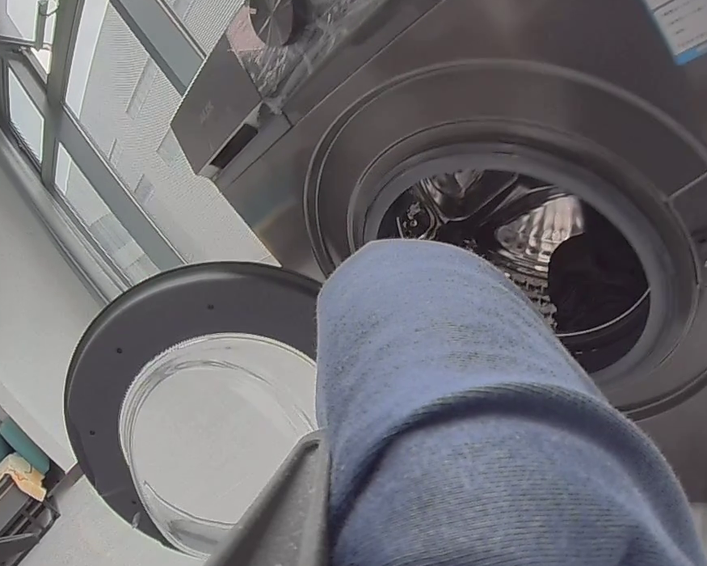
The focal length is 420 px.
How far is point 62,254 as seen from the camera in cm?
315.4

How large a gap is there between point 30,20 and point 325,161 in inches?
109.41

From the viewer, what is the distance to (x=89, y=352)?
1.512 feet

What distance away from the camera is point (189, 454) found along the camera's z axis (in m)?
0.50

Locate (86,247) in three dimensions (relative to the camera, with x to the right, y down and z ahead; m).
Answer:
(-2.272, -0.245, 3.218)

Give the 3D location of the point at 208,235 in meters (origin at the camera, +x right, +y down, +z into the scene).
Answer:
(-0.815, -0.253, 2.291)

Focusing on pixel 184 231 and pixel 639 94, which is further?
pixel 184 231

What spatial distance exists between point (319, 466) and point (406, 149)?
1.035ft

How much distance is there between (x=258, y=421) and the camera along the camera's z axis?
0.50 m

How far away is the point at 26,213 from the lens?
118.80 inches

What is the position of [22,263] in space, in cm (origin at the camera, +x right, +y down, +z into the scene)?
(-274.8, -6.6, 294.8)

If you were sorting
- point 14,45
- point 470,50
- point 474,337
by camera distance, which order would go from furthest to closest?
point 14,45, point 470,50, point 474,337

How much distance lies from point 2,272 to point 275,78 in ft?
12.31

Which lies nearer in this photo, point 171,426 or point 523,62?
point 523,62

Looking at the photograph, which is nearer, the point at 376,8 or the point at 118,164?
the point at 376,8

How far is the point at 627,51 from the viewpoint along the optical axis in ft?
0.66

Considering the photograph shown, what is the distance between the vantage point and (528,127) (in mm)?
278

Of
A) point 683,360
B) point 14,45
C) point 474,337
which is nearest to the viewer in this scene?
point 474,337

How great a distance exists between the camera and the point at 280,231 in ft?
1.75

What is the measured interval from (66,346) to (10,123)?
6.657ft

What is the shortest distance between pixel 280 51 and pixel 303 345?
0.33 metres

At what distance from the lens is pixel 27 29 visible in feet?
6.26

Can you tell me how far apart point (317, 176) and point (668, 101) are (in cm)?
32.3
